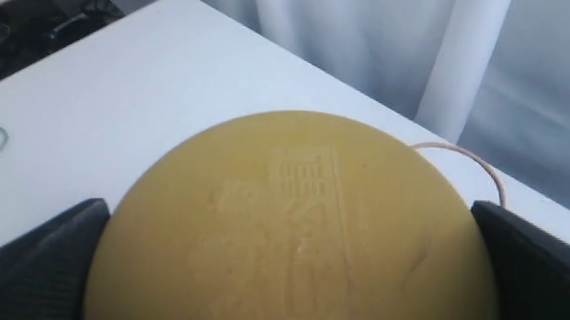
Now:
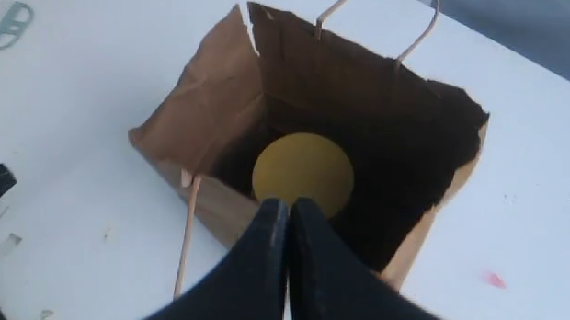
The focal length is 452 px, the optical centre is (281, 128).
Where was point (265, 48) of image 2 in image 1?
hidden
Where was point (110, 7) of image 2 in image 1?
[95, 135]
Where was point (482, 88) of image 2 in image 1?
hidden
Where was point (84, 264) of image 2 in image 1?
out of view
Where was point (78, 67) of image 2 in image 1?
[43, 206]
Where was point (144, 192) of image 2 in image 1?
out of view
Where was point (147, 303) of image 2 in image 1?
out of view
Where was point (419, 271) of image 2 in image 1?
out of view
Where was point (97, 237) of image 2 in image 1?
out of view
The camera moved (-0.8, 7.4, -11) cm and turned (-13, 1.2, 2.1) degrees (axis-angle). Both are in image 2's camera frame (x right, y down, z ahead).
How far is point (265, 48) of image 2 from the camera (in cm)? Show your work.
Same point in image 1: hidden, so can't triangulate
Depth: about 39.6 cm
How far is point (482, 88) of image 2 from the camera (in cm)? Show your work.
Same point in image 1: hidden, so can't triangulate
Depth: about 62.6 cm
